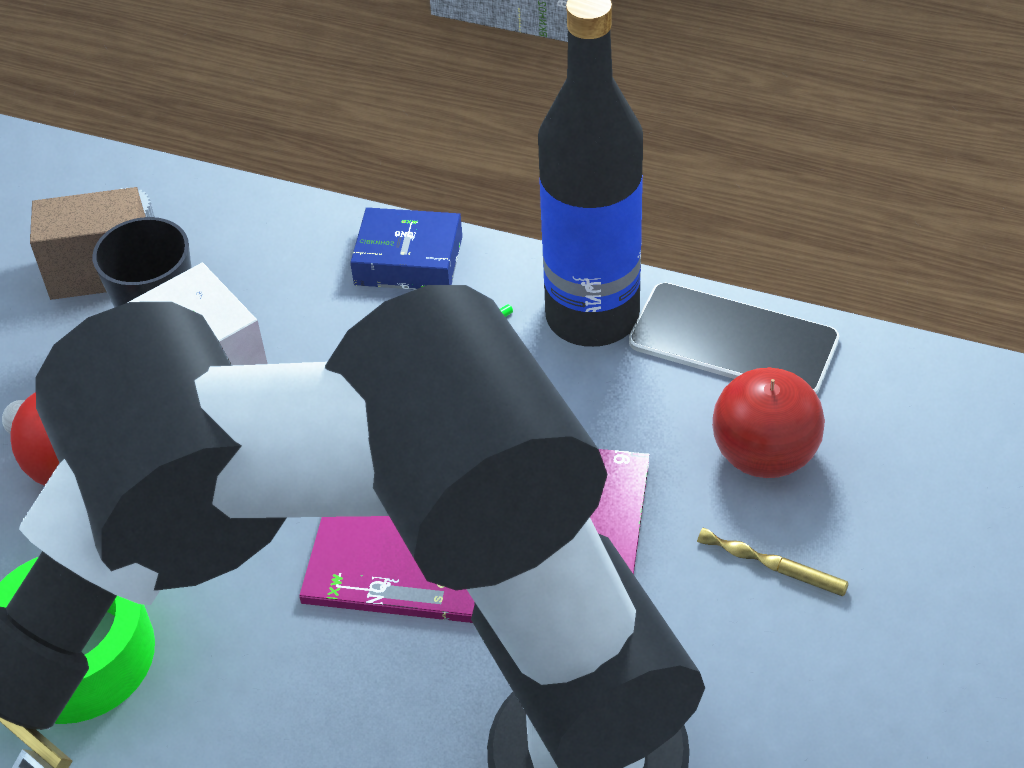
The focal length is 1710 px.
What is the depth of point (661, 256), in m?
2.505
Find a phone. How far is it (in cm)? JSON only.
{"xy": [730, 335], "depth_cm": 134.4}
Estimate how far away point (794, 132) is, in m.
2.670
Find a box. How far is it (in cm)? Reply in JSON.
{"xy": [406, 248], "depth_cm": 139.5}
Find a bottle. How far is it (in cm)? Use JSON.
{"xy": [591, 191], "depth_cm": 122.7}
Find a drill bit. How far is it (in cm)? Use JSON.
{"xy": [778, 563], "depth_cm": 120.2}
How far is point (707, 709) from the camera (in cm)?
113.8
